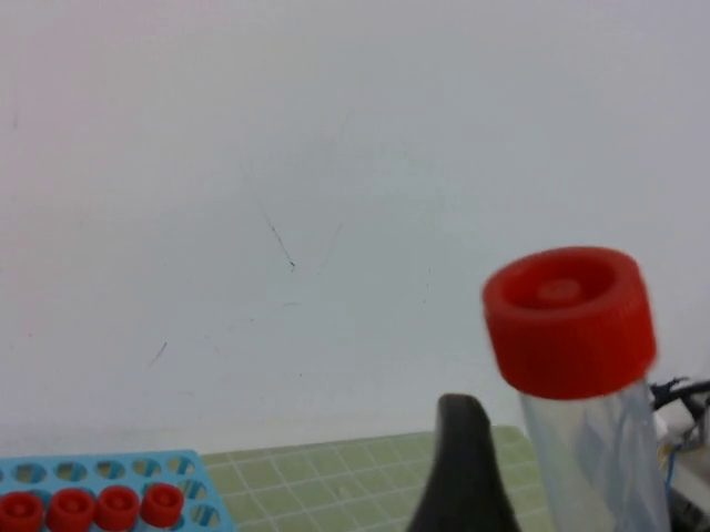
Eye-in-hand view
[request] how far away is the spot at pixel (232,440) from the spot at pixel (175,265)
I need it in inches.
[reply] I'd say 9 in.
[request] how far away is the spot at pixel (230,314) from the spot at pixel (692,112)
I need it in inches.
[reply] I'd say 25 in.
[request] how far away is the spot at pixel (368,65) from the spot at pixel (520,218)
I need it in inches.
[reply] I'd say 12 in.
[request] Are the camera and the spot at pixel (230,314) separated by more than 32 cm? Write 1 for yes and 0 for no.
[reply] 1
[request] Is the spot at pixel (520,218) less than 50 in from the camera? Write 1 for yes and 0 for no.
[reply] 1
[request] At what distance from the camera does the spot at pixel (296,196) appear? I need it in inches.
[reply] About 24 in from the camera.
